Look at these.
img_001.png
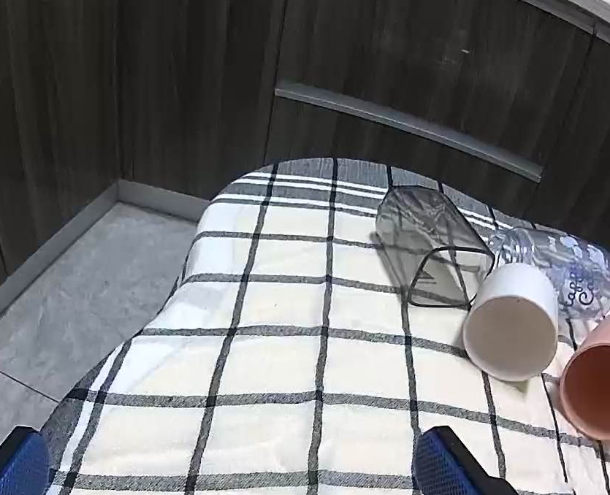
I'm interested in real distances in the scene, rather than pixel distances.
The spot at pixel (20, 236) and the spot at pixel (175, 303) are 27.4 in apart.
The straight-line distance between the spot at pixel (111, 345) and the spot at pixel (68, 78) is 21.9 in.
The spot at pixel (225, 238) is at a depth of 13.7 in.
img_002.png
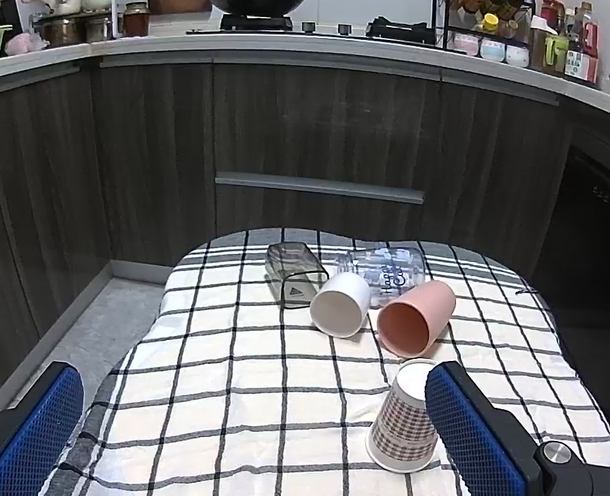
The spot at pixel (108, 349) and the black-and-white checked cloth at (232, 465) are 35.7 in apart.
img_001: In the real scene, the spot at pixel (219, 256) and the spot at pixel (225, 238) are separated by 0.9 in, point to point.
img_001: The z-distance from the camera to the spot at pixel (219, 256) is 13.0 in.
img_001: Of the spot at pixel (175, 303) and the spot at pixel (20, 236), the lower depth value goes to the spot at pixel (175, 303).
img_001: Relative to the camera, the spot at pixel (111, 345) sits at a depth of 32.0 in.
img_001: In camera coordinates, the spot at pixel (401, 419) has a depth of 9.6 in.
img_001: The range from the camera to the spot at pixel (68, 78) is 30.5 in.
